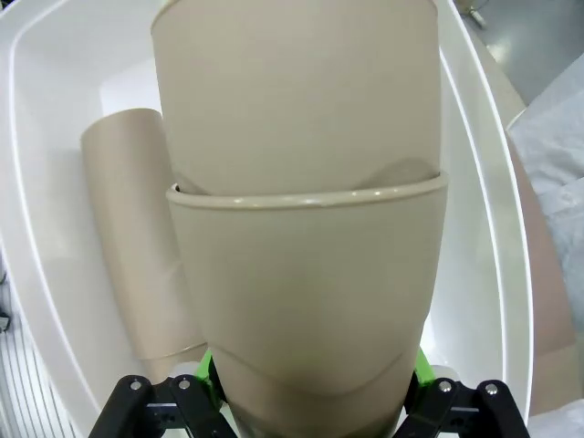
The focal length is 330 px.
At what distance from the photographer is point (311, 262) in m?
0.06

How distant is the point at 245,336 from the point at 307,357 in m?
0.01

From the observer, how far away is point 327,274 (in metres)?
0.06

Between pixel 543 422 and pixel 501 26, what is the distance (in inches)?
95.44

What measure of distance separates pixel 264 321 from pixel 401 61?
0.06 metres

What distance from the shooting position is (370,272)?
0.06m

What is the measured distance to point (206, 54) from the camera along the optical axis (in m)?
0.05

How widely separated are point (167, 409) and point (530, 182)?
0.49 metres

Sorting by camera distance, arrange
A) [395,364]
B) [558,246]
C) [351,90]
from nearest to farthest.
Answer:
[351,90] < [395,364] < [558,246]

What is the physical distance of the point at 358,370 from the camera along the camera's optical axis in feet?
0.24

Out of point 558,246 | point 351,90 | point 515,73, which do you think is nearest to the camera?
point 351,90

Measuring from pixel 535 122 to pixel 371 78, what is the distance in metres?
0.47

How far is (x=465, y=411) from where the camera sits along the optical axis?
0.08 m

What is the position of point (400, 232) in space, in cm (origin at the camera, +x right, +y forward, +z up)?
(2.1, 6.2, 0.0)

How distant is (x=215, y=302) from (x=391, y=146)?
0.05 meters

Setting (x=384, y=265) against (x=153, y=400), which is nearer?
(x=384, y=265)

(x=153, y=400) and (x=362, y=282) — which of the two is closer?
(x=362, y=282)

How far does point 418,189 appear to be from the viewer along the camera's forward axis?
0.06 metres

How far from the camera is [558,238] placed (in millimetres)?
356

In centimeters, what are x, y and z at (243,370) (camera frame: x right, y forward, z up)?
(-1.3, 7.8, -3.6)

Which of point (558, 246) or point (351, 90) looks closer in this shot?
point (351, 90)

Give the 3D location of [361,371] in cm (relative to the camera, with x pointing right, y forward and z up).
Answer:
(1.7, 7.4, -3.5)

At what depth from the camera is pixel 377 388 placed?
7.9cm
